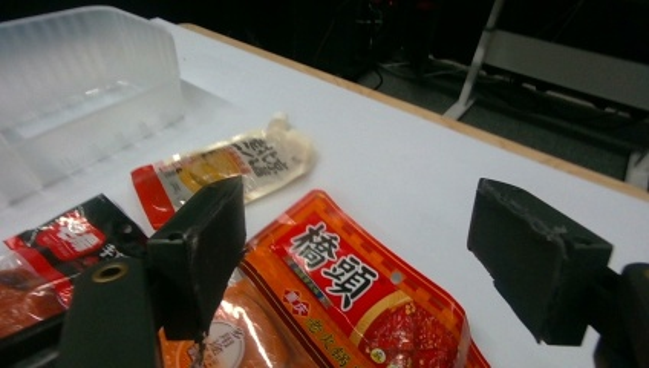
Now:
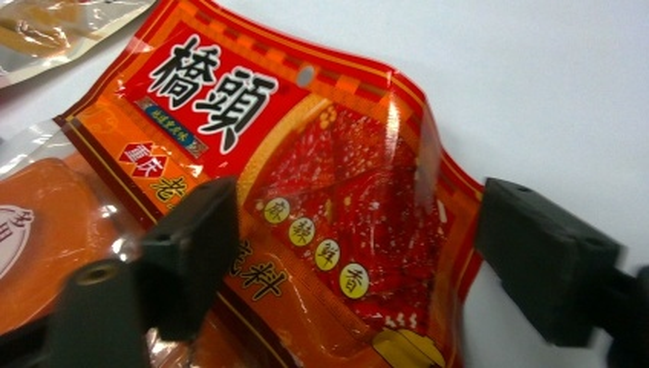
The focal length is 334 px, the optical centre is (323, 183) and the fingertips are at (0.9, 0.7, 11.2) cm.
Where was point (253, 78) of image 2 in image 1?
[361, 266]
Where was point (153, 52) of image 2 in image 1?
[294, 226]
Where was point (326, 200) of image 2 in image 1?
[408, 357]
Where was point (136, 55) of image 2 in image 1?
[283, 225]
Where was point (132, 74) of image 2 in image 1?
[279, 236]
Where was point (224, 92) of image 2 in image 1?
[342, 269]
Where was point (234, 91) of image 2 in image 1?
[349, 270]
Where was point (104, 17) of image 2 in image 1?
[254, 185]
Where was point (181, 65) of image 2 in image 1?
[312, 240]
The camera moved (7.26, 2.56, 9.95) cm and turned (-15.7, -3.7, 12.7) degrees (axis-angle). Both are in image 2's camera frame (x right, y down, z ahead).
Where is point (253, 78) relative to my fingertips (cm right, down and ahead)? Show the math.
In image 1: (361, 266)
Lens distortion: small
With the camera's turn undone = (361, 266) rotated by (15.7, 3.7, -12.7) degrees = (389, 161)
Shift in x = 389 - 253 = 136 px
Pixels from centre = 389 - 323 = 66 px
Depth = (focal length * move right - pixels from centre * move ahead) / shift = (334 * 7.26 - 66 * 9.95) / 136 = (2424.84 - 656.7) / 136 = 1768.14 / 136 = 13.0 cm
Right of the camera = (x - centre x) * depth / focal length = (253 - 323) * 13.0 / 334 = -2.7 cm
Down from the camera = (y - centre y) * depth / focal length = (78 - 183) * 13.0 / 334 = -4.1 cm
From the fingertips = (right, down, depth) - fingertips = (-2.7, -4.1, 13.0) - (0.9, 0.7, 11.2) = (-3.6, -4.8, 1.8) cm
Between the fingers? no
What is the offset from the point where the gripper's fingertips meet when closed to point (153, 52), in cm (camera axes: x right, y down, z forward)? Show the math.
In image 1: (294, 226)
Lens distortion: small
With the camera's turn undone = (294, 226) rotated by (15.7, 3.7, -12.7) degrees = (316, 138)
Shift in x = 316 - 153 = 163 px
Pixels from centre = 316 - 323 = -7 px
Depth = (focal length * move right - pixels from centre * move ahead) / shift = (334 * 7.26 - (-7) * 9.95) / 163 = (2424.84 - (-69.65)) / 163 = 2494.49 / 163 = 15.3 cm
Right of the camera = (x - centre x) * depth / focal length = (153 - 323) * 15.3 / 334 = -7.8 cm
Down from the camera = (y - centre y) * depth / focal length = (52 - 183) * 15.3 / 334 = -6.0 cm
From the fingertips = (right, down, depth) - fingertips = (-7.8, -6.0, 15.3) - (0.9, 0.7, 11.2) = (-8.7, -6.7, 4.1) cm
Between the fingers? no
